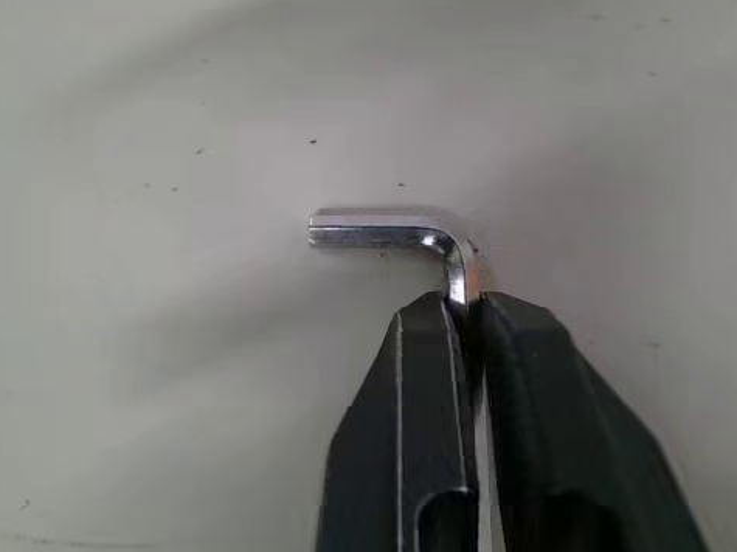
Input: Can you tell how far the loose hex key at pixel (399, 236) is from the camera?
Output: 4.0 inches
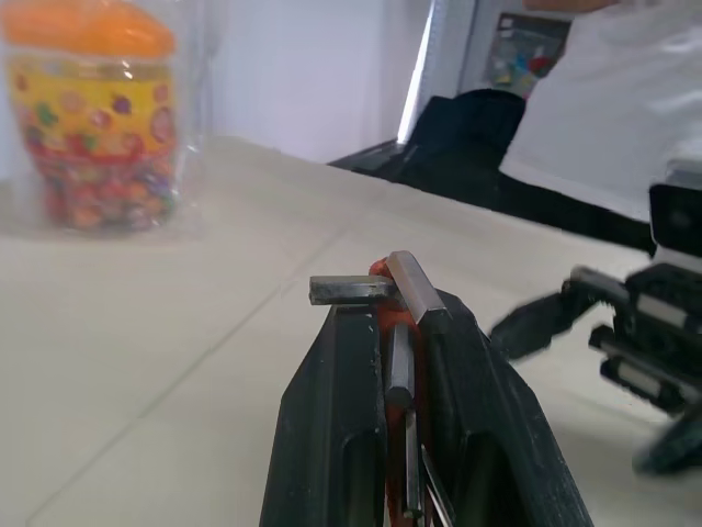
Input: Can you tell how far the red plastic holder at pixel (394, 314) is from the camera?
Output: 3.3 inches
